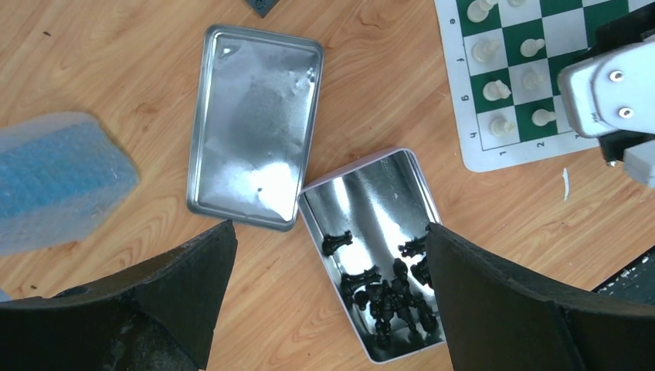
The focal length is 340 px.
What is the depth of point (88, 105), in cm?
35.2
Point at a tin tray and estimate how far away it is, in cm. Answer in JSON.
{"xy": [263, 66], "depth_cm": 33.2}
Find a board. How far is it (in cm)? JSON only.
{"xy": [562, 21], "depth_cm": 31.1}
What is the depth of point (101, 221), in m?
0.36
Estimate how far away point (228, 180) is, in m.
0.35
